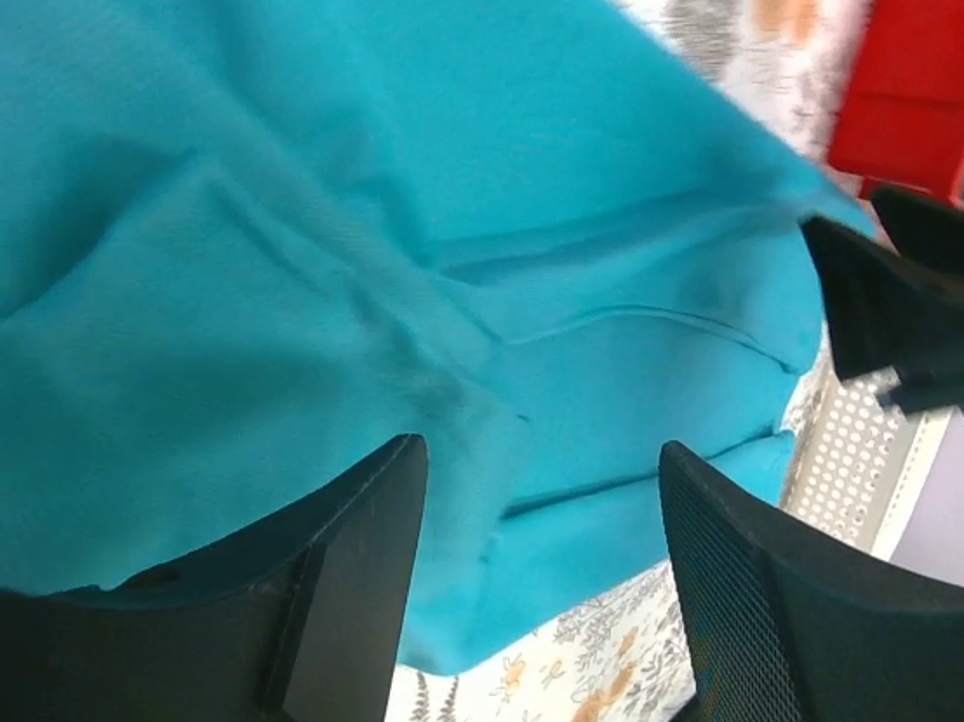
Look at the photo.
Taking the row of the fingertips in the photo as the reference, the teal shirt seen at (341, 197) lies above it.
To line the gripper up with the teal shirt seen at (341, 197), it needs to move 4 cm to the left.
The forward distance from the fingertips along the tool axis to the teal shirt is 4 cm.
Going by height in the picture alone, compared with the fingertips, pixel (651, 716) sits lower.
